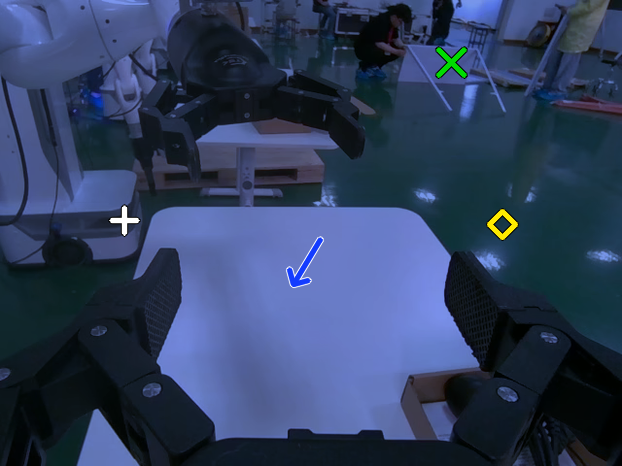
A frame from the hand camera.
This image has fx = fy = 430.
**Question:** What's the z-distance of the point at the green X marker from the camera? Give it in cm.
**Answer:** 438.8cm

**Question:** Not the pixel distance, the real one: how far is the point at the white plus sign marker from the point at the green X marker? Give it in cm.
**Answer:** 385.5cm

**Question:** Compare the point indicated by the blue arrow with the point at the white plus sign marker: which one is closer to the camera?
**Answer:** the point indicated by the blue arrow

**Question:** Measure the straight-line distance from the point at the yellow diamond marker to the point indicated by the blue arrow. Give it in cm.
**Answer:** 204.7cm

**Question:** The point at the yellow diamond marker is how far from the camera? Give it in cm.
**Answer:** 242.9cm

